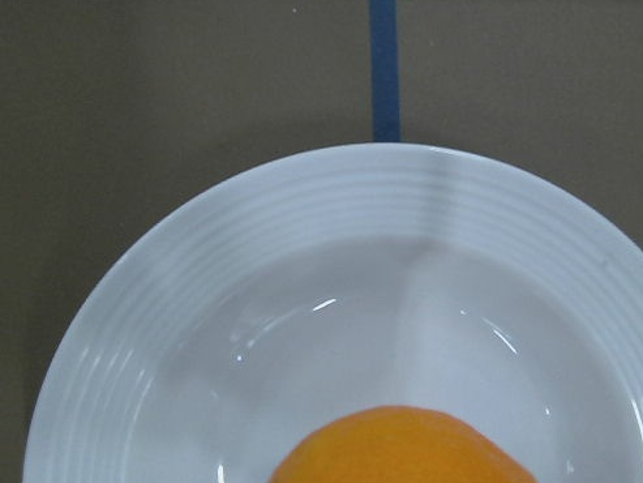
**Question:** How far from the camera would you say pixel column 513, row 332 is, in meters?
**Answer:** 0.203

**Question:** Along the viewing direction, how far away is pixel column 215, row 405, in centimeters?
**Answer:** 20.5

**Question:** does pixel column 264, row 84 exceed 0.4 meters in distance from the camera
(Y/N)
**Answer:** N.

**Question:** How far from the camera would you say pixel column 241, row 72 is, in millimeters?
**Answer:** 222

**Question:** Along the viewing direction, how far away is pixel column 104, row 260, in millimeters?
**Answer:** 224

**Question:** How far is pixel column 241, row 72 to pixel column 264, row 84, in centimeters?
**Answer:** 0.9

